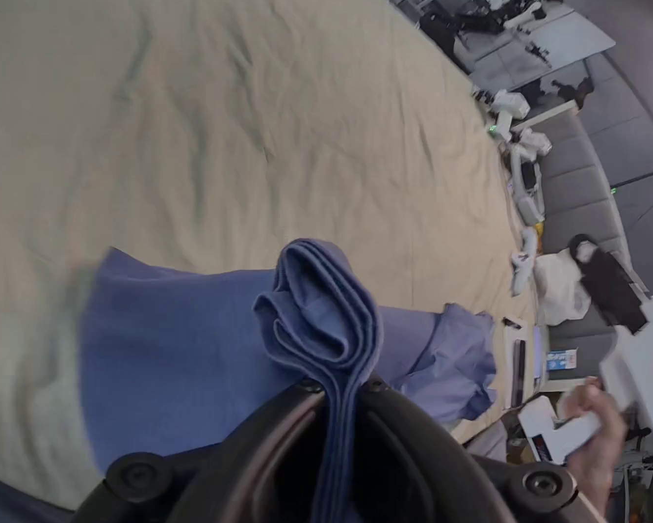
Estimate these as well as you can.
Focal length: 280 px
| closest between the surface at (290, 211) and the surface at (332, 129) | the surface at (290, 211) |
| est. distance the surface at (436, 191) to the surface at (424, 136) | 111 millimeters |
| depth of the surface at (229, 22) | 235 millimeters |
